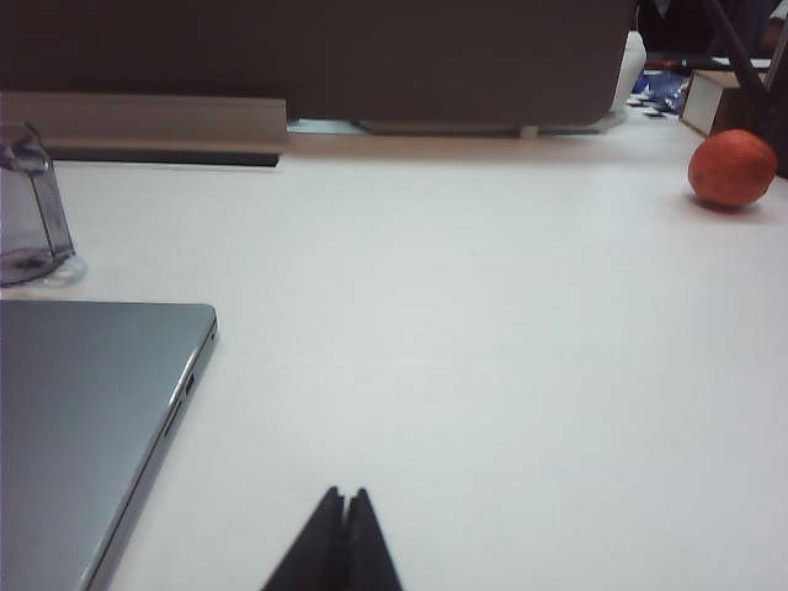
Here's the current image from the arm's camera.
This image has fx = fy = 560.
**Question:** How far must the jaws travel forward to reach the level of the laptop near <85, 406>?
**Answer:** 0.145 m from the fingertips.

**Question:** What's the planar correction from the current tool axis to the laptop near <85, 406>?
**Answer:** Move the gripper 0.152 m to the left and 0.114 m down.

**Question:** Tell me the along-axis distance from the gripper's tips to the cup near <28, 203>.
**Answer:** Estimated 0.301 m.

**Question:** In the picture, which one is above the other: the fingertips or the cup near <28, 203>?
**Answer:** The cup near <28, 203> appears above the fingertips in the picture.

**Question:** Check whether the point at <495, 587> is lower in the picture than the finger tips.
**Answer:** Yes.

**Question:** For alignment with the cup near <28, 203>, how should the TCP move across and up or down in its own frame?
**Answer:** To line the gripper up with the cup near <28, 203> in its own frame, it should move 0.258 m to the left and 0.070 m down.

